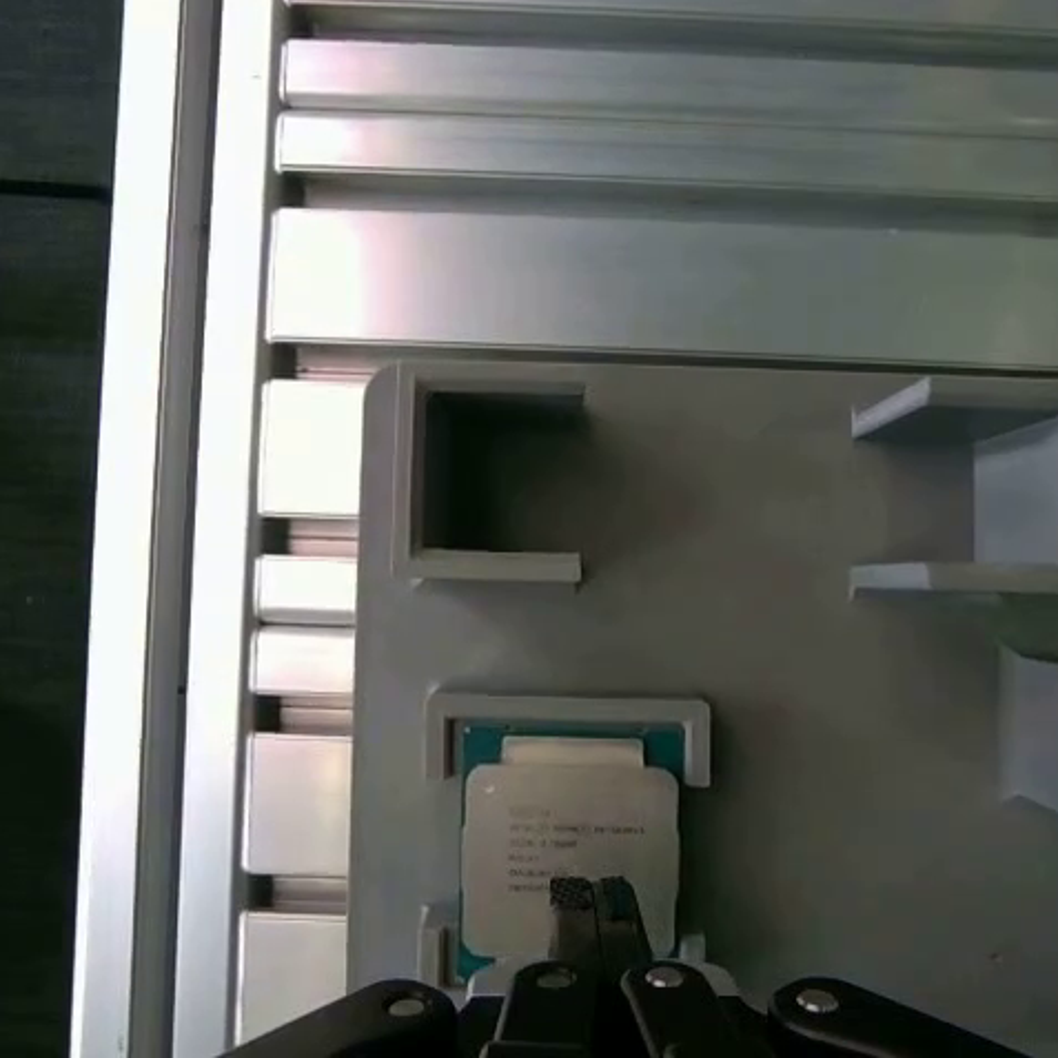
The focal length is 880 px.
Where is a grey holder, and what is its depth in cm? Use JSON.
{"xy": [1025, 446], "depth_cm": 17.3}
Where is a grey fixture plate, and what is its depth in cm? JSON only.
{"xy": [857, 848], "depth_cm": 19.0}
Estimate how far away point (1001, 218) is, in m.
0.202
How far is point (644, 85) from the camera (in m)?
0.202
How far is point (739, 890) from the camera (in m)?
0.189
